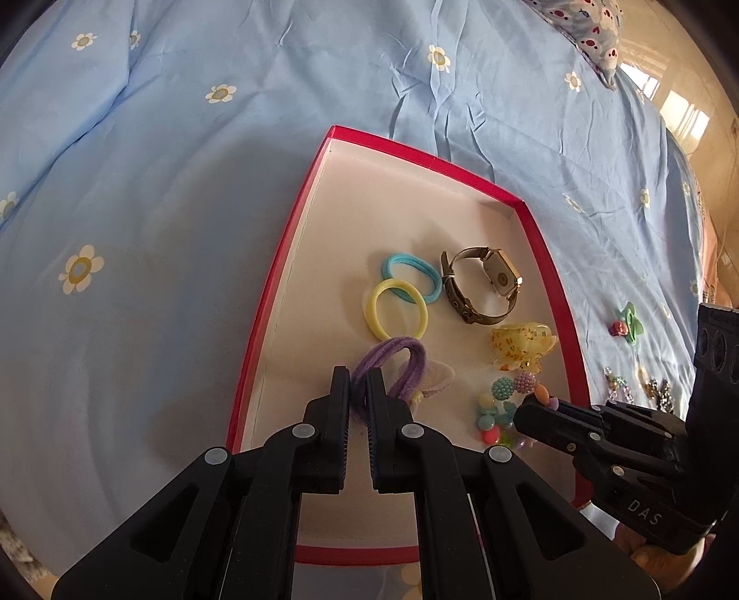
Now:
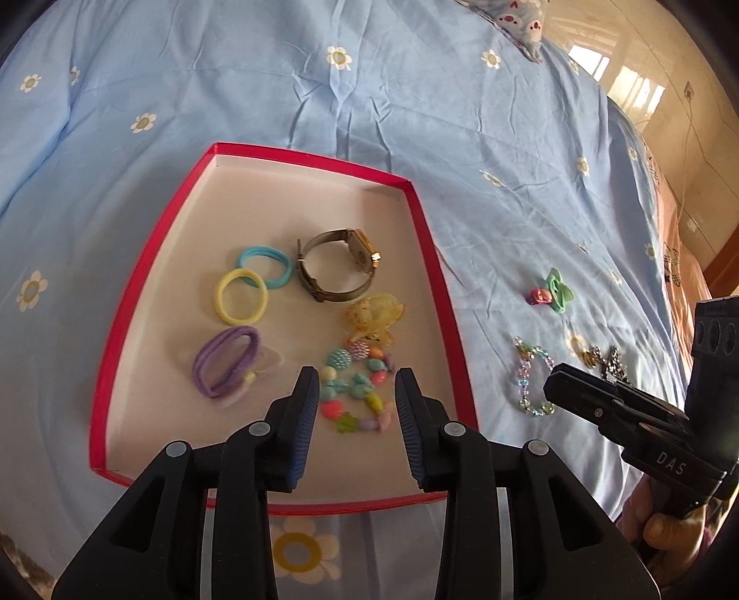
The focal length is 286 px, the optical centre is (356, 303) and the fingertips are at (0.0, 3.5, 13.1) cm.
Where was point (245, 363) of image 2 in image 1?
[412, 381]
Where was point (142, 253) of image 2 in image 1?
[280, 243]
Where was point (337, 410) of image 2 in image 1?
[496, 439]
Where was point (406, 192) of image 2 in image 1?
[518, 211]
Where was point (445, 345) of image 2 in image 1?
[567, 375]
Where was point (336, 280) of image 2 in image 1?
[478, 301]
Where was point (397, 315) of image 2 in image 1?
[549, 346]
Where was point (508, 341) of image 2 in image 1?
[601, 370]
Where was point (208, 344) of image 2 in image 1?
[368, 357]
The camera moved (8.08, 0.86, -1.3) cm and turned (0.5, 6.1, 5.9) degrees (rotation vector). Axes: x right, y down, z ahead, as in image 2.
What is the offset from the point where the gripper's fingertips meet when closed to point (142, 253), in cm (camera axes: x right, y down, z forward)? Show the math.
Match in image 1: (280, 243)
Lens distortion: too large to triangulate
Estimated depth ≈ 14.0 cm
Right of the camera ≈ -13.4 cm
Down from the camera ≈ -3.1 cm
Offset = (right, down, depth) − fingertips = (-13.4, -3.1, 14.0) − (0.0, 3.5, 13.1) = (-13.4, -6.6, 0.9) cm
Would closing now pinch that exact spot? no
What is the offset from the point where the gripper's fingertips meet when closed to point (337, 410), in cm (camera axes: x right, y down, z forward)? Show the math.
Match in image 1: (496, 439)
Lens distortion: too large to triangulate
Estimated depth ≈ 15.7 cm
Right of the camera ≈ -1.1 cm
Down from the camera ≈ 6.2 cm
Offset = (right, down, depth) − fingertips = (-1.1, 6.2, 15.7) − (0.0, 3.5, 13.1) = (-1.1, 2.7, 2.6) cm
Would closing now pinch that exact spot? no
